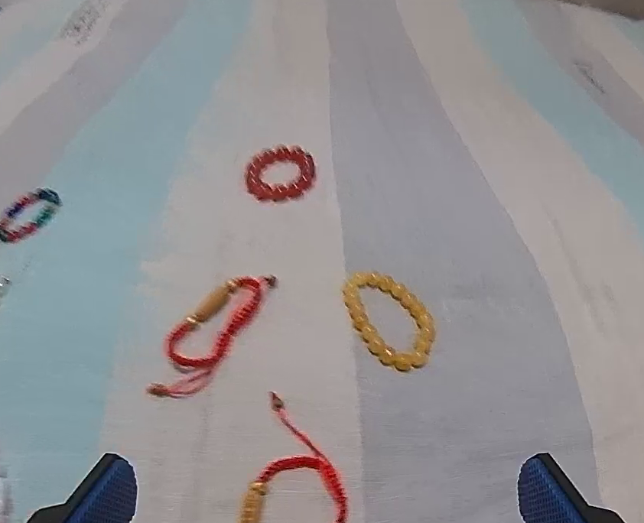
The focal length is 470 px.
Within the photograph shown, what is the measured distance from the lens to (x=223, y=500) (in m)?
0.209

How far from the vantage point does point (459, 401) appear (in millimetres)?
255

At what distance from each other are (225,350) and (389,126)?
33.0 cm

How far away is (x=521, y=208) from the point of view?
15.52 inches

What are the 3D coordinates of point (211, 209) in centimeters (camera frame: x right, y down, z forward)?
(-8.9, -4.3, 37.4)

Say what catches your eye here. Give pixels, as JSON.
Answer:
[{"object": "red cord bracelet", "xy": [294, 516]}, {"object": "yellow bead bracelet", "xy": [388, 321]}]

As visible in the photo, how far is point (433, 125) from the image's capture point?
0.507 meters

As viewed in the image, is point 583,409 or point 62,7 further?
point 62,7

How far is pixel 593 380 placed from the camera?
10.49 inches

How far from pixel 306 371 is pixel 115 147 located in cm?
34.3

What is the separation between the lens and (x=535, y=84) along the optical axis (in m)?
0.652

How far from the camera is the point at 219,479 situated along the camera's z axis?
21.7 cm

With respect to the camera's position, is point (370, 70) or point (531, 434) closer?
point (531, 434)

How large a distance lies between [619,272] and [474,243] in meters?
0.133

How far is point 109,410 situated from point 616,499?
0.984 feet

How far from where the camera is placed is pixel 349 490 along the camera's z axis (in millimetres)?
216

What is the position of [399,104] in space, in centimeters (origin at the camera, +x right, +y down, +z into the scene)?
(9.2, -19.3, 54.6)

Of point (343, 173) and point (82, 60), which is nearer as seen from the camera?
point (343, 173)
